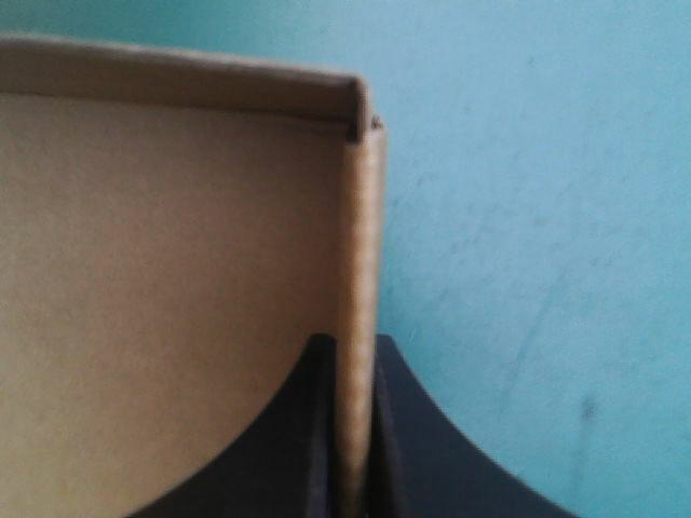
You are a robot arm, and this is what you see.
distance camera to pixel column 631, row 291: 20.1 cm
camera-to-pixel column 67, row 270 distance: 16.1 cm
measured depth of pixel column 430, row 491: 6.5 cm
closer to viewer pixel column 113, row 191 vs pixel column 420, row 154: Pixel column 113, row 191
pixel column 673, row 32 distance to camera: 21.1 cm
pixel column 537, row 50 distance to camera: 21.1 cm
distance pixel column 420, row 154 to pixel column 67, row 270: 12.8 cm
